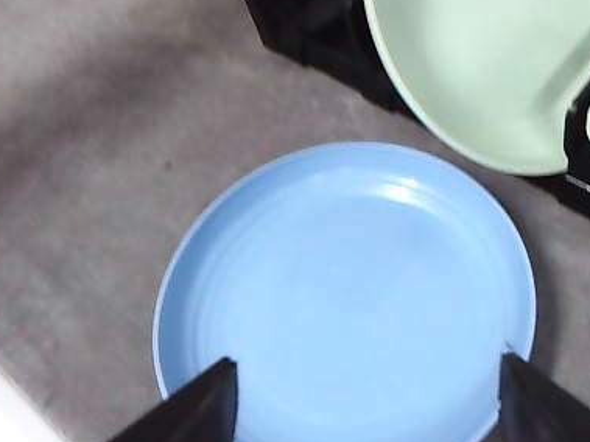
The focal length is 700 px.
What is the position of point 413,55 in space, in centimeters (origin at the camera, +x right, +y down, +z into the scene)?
(5.9, -8.3, 34.6)

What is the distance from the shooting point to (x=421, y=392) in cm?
35.0

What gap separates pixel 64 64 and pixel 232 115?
15.0 centimetres

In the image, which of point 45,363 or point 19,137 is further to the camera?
point 19,137

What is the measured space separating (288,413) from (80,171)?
226 mm

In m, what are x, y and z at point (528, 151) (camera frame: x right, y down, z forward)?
(0.125, -0.037, 0.365)

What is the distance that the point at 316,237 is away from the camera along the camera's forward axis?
409mm

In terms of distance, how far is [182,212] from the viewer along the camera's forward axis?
1.471ft

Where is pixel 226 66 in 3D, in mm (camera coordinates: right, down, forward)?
(-48, -109, 500)

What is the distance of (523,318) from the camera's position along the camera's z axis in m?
0.336

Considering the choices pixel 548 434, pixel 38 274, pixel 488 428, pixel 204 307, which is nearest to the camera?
pixel 548 434

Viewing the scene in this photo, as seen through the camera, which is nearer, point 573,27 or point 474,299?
point 474,299

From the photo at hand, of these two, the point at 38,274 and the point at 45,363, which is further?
the point at 38,274

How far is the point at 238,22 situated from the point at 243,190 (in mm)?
164

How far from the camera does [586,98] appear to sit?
1.073 feet

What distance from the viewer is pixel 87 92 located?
52.0 centimetres

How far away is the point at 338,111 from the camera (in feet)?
1.502

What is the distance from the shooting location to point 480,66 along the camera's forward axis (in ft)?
1.214

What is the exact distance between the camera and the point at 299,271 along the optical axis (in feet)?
1.316

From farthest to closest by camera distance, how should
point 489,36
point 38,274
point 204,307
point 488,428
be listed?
point 38,274 → point 204,307 → point 489,36 → point 488,428

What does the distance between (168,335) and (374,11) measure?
0.654 feet

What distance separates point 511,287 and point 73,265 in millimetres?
264
